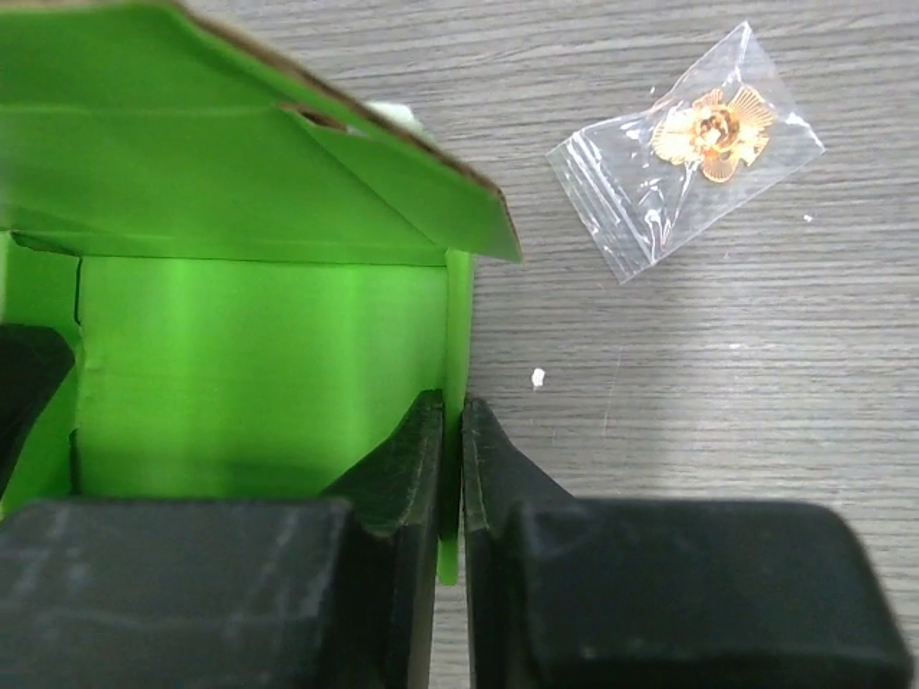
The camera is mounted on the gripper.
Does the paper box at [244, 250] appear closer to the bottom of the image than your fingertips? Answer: No.
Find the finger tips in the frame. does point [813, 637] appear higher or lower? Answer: Lower.
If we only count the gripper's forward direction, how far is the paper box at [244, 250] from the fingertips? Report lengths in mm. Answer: Roughly 38 millimetres.
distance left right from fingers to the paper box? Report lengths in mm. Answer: Left: 58 millimetres.
